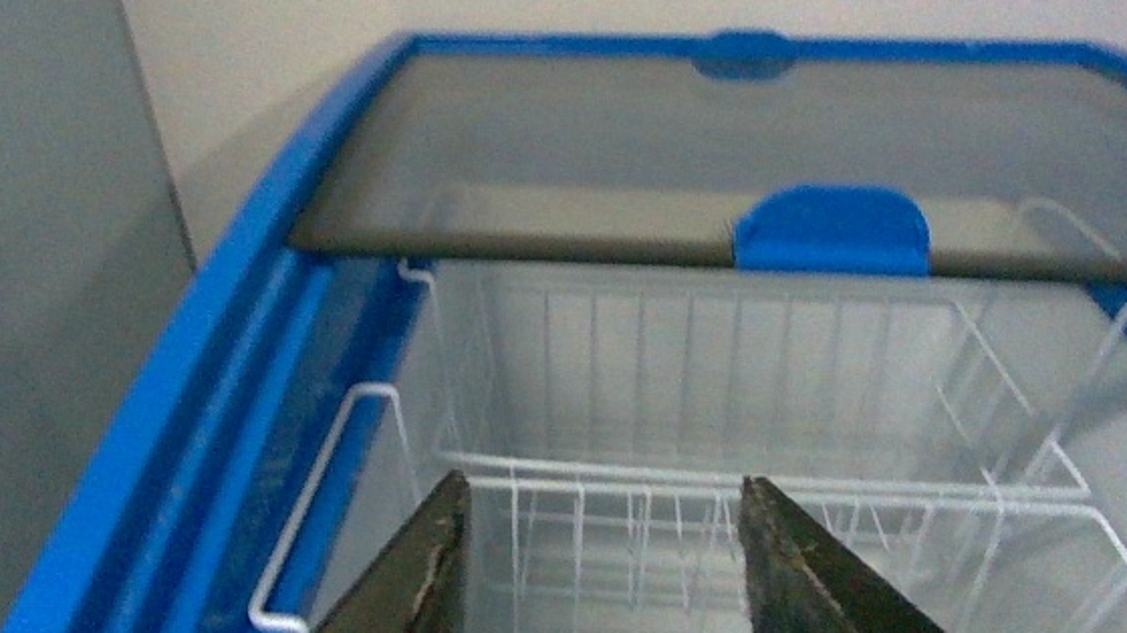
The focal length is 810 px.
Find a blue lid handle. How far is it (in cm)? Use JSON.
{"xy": [857, 230], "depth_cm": 33.1}
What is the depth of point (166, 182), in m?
0.680
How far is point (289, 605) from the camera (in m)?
0.280
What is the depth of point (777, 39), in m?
0.580
